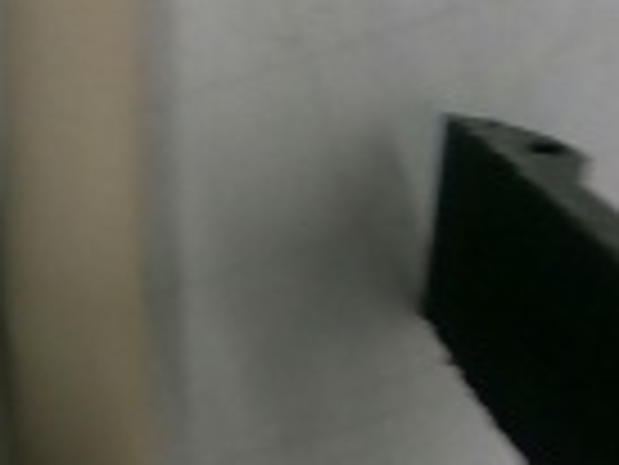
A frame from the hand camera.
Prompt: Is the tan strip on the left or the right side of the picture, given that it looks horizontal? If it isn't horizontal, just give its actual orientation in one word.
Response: Vertical

Prompt: Looking at this photo, what's the depth of the spot seen at column 74, row 173?
Response: I'd say 8.3 cm.

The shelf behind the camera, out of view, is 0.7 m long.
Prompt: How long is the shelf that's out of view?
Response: 0.7 m

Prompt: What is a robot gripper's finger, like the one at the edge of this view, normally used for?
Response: It is used for grasping and holding objects.

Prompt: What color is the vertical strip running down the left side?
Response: Tan or beige

Prompt: What's the camera depth reading for pixel column 490, row 214?
Response: I'd estimate 8.5 cm.

